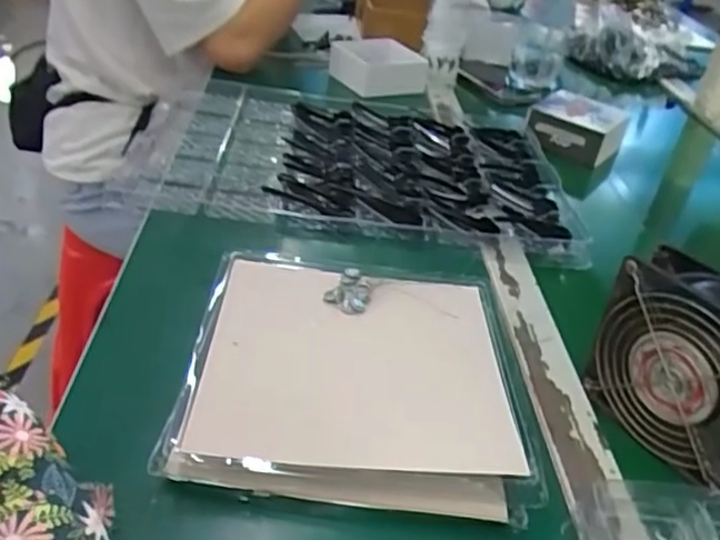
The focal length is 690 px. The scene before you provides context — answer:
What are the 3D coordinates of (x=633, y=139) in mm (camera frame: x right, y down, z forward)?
(514, -245, 1288)

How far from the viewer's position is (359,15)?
136.4 cm

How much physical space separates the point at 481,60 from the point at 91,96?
688 mm

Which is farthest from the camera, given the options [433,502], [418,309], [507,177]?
[507,177]

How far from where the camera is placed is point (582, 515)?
36.6cm

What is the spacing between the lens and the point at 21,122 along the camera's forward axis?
3.927ft

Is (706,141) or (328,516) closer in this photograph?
(328,516)

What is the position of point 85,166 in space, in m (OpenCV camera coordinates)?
(-0.427, -0.161, 1.066)

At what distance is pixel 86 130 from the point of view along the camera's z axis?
1.08 m

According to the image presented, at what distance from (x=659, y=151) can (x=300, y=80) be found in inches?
27.39

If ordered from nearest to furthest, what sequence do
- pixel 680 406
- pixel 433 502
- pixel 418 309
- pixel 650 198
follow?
pixel 433 502
pixel 680 406
pixel 418 309
pixel 650 198

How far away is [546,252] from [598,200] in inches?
33.42

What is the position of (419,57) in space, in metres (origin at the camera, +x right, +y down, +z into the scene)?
(0.091, -0.327, 1.055)

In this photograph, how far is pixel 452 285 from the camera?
1.763ft

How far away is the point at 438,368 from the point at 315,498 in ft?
0.42

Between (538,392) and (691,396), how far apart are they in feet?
0.33

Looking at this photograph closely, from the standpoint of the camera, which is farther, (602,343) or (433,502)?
(602,343)

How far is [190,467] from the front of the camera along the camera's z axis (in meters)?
0.36

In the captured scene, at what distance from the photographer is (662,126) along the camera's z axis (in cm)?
124.3

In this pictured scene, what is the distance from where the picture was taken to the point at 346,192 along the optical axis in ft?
2.17

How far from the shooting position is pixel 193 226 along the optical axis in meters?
0.60

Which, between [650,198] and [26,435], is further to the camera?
[650,198]

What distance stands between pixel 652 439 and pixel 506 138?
0.50 meters
